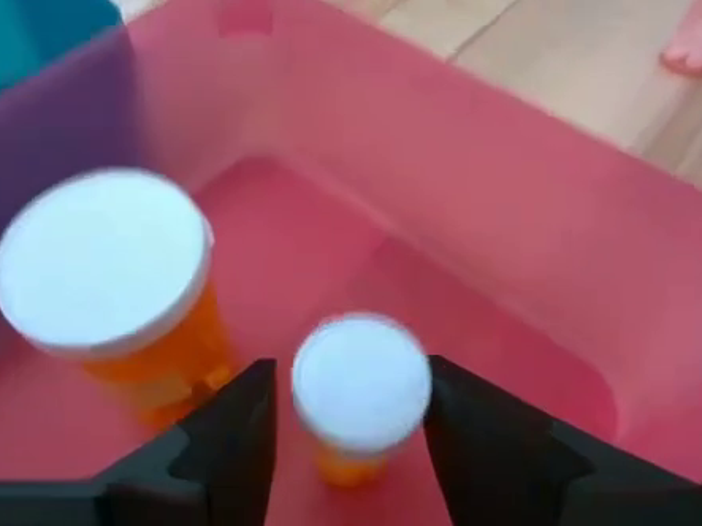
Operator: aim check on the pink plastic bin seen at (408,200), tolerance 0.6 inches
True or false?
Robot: False.
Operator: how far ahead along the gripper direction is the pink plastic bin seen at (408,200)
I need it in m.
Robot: 0.091 meters.
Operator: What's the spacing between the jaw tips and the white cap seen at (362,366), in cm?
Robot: 1.4 centimeters.
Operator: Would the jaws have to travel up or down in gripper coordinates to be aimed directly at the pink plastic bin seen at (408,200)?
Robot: Up.
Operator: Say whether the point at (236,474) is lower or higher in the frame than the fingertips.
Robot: Lower.
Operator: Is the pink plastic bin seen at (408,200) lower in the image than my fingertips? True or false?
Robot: False.
